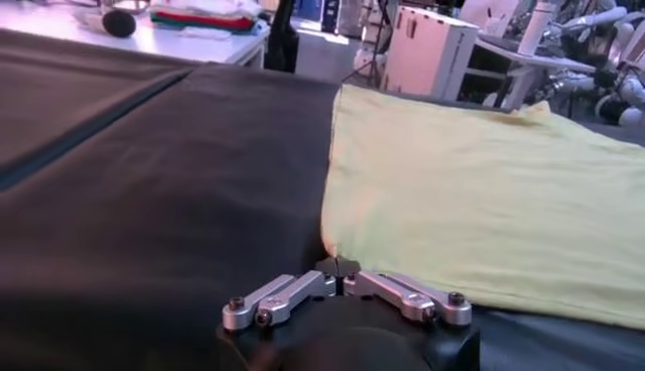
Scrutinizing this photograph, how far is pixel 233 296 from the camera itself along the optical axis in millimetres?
221

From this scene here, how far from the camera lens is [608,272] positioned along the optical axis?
0.970 ft

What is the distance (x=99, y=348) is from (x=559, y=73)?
8.602 ft

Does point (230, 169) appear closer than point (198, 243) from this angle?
No

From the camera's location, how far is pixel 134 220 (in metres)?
0.266

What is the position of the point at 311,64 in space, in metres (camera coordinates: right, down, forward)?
(-0.137, -1.503, 4.061)

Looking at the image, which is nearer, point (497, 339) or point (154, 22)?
point (497, 339)

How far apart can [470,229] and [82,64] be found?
0.654 metres

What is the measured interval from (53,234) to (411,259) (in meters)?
0.274

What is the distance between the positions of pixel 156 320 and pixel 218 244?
0.072m

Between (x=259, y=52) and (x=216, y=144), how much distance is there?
2.873ft

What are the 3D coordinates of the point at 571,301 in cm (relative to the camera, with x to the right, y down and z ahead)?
(19.8, 9.2, 26.1)

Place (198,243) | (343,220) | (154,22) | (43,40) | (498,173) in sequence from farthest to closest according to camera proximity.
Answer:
(154,22)
(43,40)
(498,173)
(343,220)
(198,243)

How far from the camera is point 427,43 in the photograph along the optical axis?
133.2 centimetres

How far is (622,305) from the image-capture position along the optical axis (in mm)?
264

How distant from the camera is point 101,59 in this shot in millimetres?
589

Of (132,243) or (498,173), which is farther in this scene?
(498,173)

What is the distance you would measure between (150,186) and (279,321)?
0.215 meters

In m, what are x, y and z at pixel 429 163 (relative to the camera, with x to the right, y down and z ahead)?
(0.138, -0.029, 0.427)

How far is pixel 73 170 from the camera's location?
0.306 m

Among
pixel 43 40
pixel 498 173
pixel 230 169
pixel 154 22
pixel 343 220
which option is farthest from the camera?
pixel 154 22

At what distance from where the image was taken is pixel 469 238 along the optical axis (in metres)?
0.308

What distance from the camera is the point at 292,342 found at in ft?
0.464
